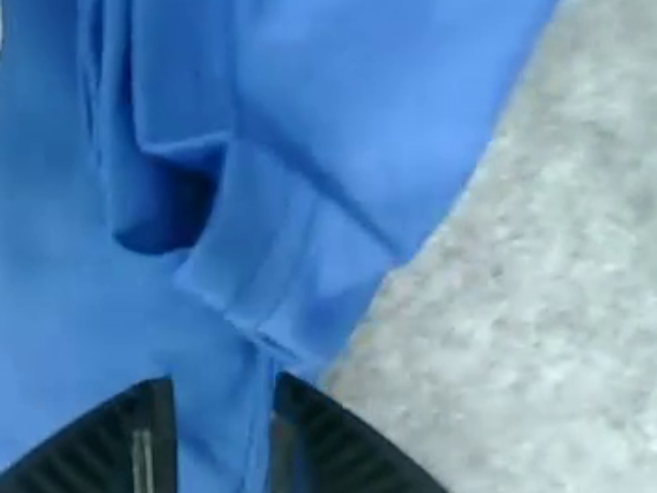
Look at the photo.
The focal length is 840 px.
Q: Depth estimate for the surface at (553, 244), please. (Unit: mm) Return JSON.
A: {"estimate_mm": 177}
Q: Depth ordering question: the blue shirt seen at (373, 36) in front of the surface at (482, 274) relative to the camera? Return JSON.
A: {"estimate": true}
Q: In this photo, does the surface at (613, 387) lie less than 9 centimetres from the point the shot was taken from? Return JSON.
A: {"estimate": false}
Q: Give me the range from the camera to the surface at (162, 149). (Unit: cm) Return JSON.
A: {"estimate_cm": 13.8}
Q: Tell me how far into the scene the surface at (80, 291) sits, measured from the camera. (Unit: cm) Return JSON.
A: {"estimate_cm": 15.6}
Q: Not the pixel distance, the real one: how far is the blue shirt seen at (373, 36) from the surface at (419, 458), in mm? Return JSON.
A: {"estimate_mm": 101}
